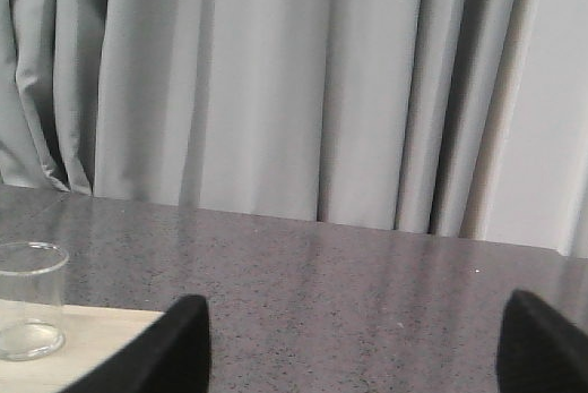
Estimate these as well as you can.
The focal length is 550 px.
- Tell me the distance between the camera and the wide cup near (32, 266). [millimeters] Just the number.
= 357
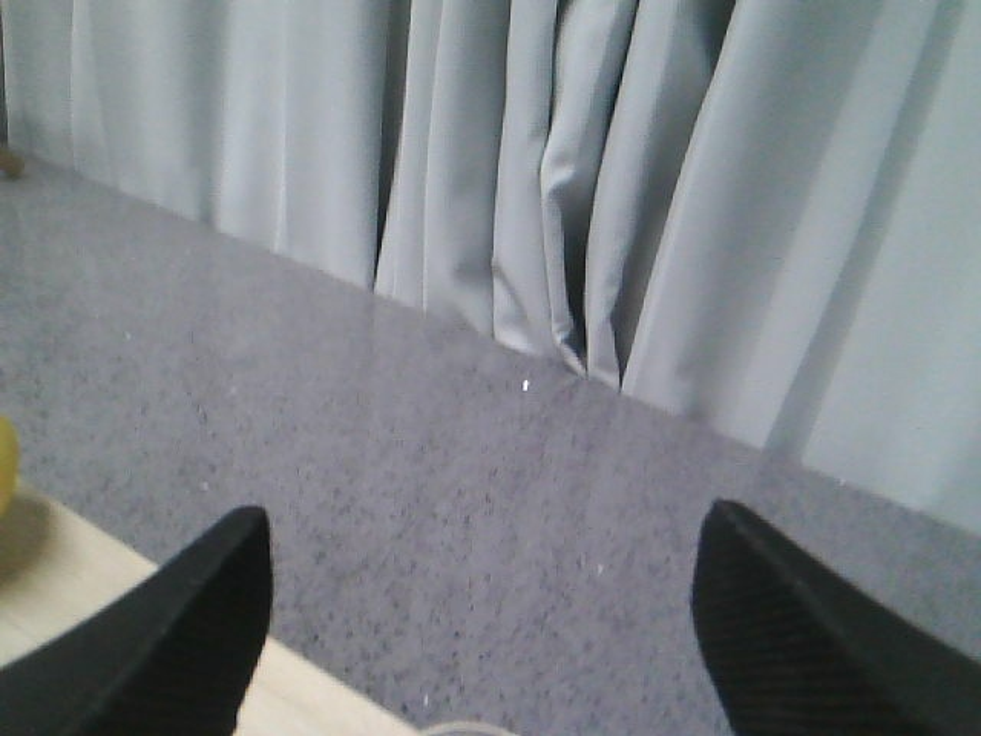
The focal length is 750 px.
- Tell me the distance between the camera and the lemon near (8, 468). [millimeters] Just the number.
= 270
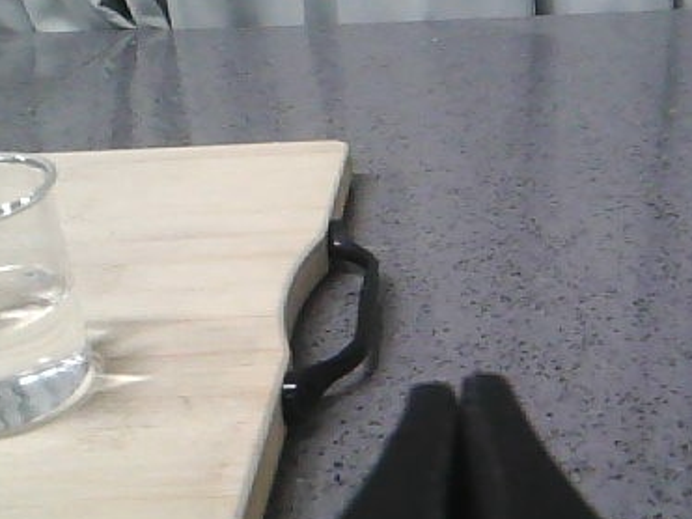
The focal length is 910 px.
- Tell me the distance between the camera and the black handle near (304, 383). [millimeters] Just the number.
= 262
